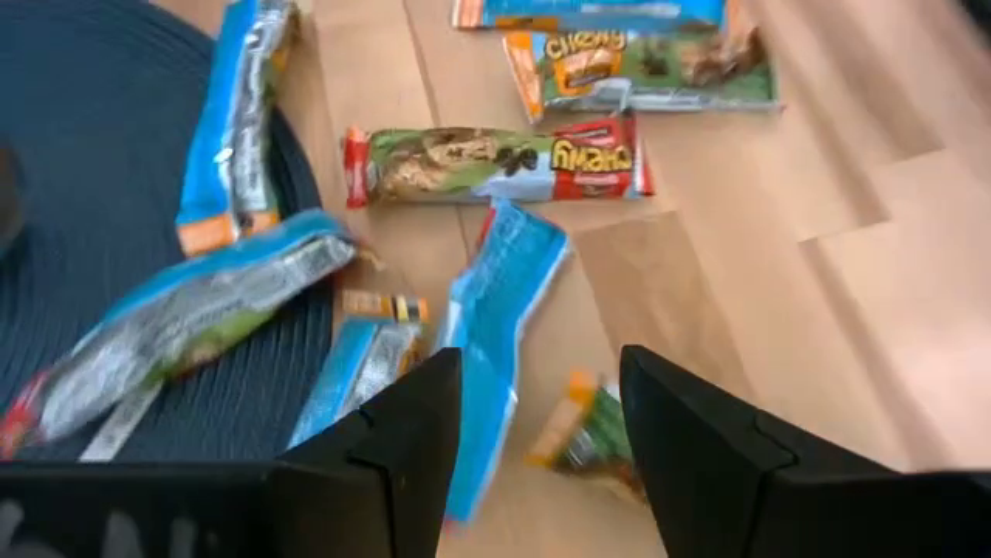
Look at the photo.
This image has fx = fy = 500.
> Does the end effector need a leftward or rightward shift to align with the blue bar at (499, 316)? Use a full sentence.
From the hand's current position, the blue bar at (499, 316) is to the left.
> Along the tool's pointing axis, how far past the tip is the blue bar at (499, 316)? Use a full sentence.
Ignoring sideways offset, the blue bar at (499, 316) is ahead of the fingertips along the approach axis by 2.3 inches.
